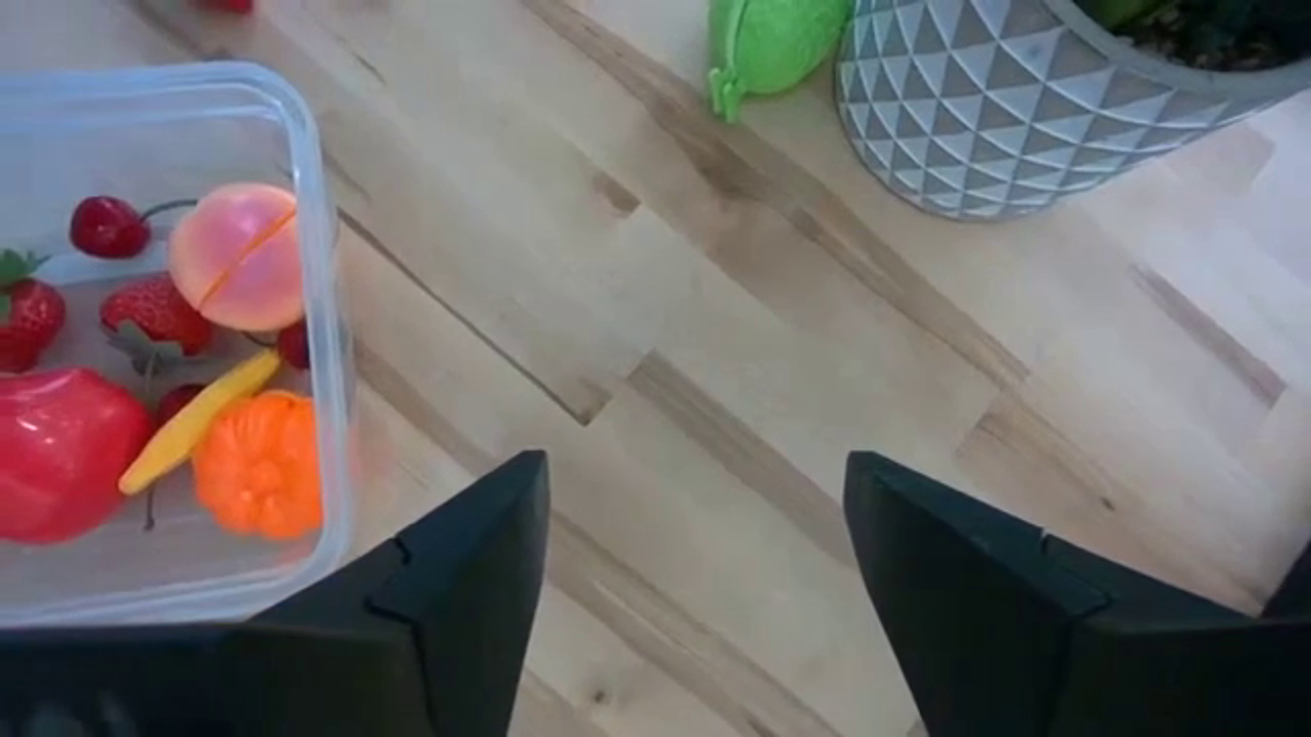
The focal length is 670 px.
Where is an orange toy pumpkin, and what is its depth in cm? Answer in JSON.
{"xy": [252, 457], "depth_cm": 22.2}
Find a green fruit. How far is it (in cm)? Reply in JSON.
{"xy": [775, 37], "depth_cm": 26.0}
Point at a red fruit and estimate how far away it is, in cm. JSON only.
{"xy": [44, 326], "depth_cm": 24.2}
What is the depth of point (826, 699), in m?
0.273
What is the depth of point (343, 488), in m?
0.201
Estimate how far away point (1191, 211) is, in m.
0.306
